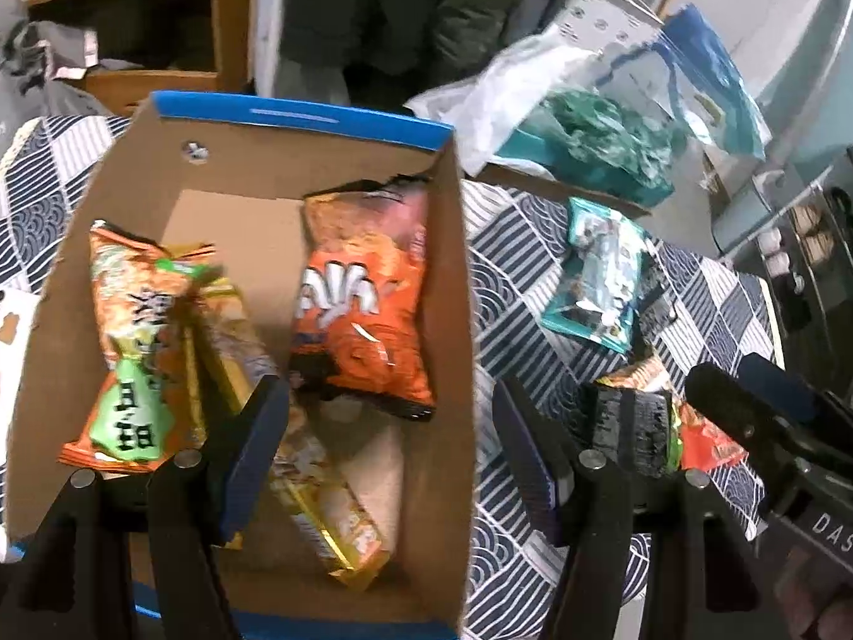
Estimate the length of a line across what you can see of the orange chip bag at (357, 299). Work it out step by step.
Physical span: about 7.5 cm
Edge pixels: (299, 301), (419, 297)
Apparent span = sqrt((419 - 299)^2 + (301 - 297)^2) = 120 px
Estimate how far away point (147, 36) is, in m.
0.607
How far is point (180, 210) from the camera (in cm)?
30.0
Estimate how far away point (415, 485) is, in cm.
22.0
